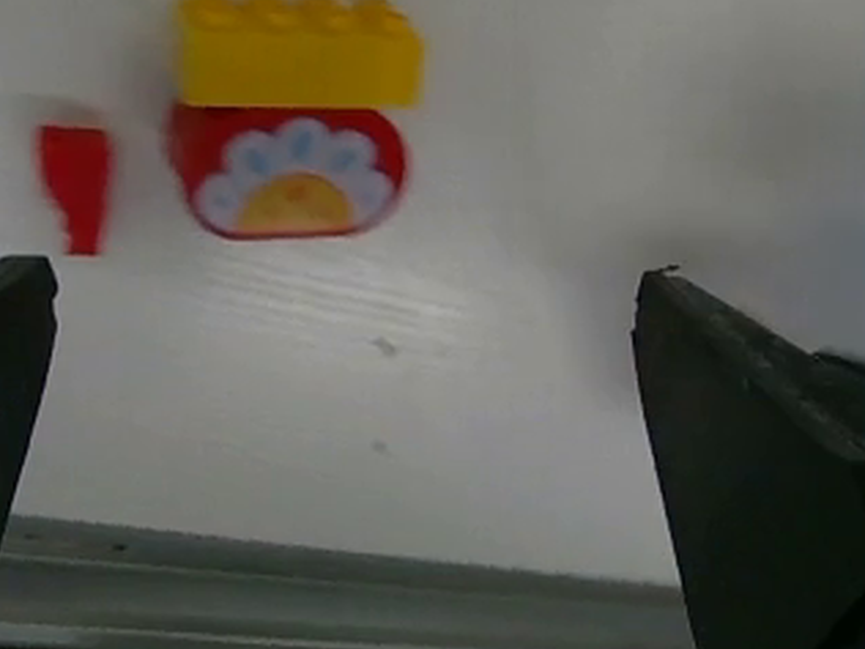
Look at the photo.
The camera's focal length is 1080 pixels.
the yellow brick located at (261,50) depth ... 27.4 centimetres.
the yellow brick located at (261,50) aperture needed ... 2.8 centimetres.
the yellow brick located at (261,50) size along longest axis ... 6.4 centimetres.
